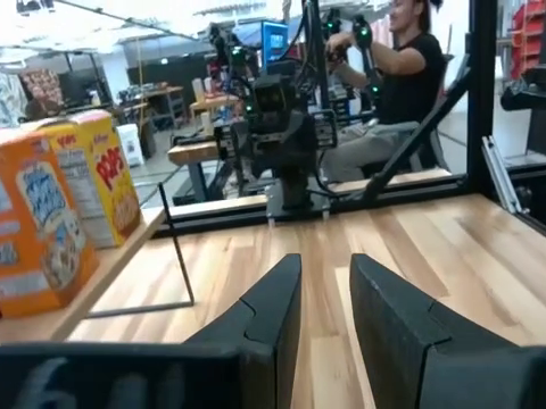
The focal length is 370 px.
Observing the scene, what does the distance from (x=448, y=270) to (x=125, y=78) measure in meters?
4.82

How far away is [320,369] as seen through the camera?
370 mm

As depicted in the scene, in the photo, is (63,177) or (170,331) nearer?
(63,177)

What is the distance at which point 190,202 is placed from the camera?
2.34 m

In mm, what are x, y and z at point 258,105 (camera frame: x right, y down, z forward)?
(-20, -147, 549)

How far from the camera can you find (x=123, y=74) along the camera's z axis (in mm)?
4541

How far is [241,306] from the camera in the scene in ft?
0.24

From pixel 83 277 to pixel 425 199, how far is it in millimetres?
619

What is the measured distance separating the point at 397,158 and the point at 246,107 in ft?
1.02

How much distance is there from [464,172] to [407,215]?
0.19 m

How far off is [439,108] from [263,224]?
1.312 feet

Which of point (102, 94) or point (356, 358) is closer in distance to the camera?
point (356, 358)

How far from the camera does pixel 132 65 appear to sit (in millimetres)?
4541

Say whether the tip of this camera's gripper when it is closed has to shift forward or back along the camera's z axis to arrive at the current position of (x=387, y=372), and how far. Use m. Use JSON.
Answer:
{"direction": "back", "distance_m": 0.035}

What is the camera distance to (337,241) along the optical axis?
2.057 feet

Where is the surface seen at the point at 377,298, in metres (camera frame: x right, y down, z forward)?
(0.023, 0.020, 0.078)

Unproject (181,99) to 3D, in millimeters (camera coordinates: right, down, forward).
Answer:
(-1152, -1332, 4750)

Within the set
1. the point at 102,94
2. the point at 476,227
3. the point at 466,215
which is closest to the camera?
the point at 476,227

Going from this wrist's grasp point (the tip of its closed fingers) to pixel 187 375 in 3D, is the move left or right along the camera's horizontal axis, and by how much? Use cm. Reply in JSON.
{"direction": "left", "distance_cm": 2.5}

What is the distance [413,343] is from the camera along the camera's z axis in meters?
0.06

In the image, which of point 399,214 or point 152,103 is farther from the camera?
point 152,103

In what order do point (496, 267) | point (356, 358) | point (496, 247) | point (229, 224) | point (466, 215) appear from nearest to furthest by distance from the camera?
point (356, 358), point (496, 267), point (496, 247), point (466, 215), point (229, 224)

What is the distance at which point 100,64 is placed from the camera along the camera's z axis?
4457 millimetres

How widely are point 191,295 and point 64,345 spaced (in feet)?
1.68

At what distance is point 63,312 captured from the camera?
0.908 feet

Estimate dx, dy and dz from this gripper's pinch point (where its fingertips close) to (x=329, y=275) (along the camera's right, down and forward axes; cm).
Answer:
(6.5, 8.3, 42.3)

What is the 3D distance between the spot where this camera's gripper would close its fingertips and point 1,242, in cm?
25.1
